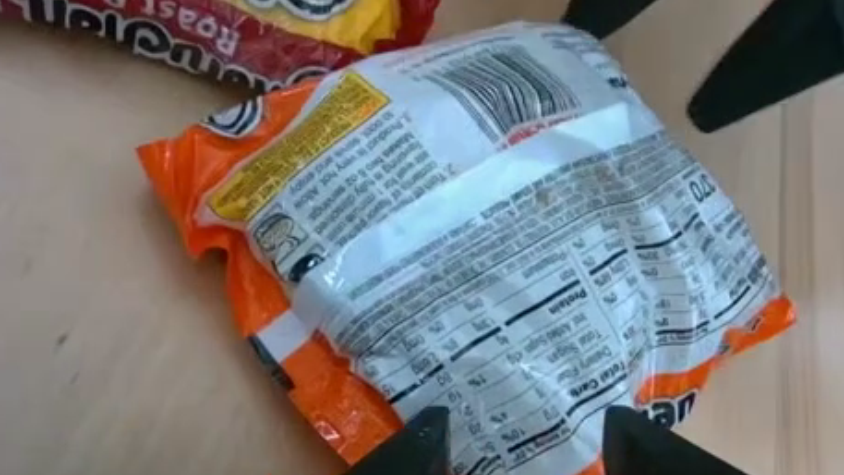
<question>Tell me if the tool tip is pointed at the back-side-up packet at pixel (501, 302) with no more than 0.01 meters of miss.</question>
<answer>No.</answer>
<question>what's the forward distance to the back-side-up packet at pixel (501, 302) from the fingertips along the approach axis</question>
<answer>0.4 inches along the approach axis.</answer>
